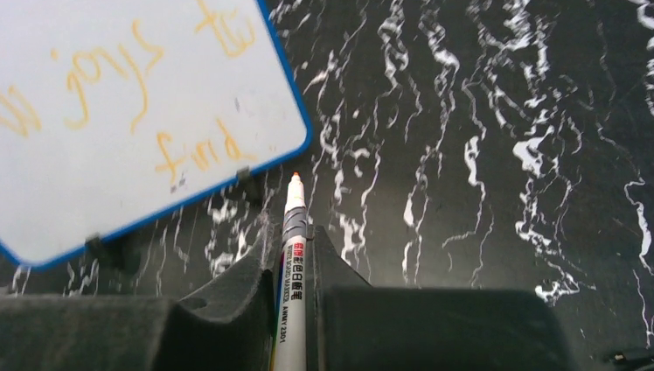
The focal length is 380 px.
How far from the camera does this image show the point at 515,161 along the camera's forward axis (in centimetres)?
36.7

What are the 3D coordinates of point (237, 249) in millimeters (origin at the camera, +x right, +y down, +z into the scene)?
(-85, 61, 355)

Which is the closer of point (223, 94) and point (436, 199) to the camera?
point (223, 94)

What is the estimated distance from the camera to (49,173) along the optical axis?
1.005 ft

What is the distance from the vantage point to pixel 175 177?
339 millimetres

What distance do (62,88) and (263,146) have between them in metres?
0.164

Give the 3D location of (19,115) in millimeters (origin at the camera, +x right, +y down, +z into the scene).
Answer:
(-237, -54, 283)

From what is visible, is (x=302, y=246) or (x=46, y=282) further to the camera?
(x=46, y=282)

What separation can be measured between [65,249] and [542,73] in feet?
1.656

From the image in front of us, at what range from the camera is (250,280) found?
0.089m

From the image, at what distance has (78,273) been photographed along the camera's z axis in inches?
14.10

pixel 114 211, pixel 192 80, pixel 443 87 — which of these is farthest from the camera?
pixel 443 87

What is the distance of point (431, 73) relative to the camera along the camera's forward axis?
0.417 meters

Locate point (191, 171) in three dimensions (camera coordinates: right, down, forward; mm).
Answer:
(-123, -12, 341)

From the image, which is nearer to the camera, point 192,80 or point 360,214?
point 192,80

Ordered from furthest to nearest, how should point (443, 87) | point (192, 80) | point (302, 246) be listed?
point (443, 87) > point (192, 80) > point (302, 246)

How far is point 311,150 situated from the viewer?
0.391 meters

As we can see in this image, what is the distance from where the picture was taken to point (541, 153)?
367mm

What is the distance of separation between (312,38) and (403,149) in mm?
181

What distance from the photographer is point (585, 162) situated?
14.17 inches

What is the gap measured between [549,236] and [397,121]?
0.176 m

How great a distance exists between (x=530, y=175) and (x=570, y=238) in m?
0.065

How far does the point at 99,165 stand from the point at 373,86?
0.920ft
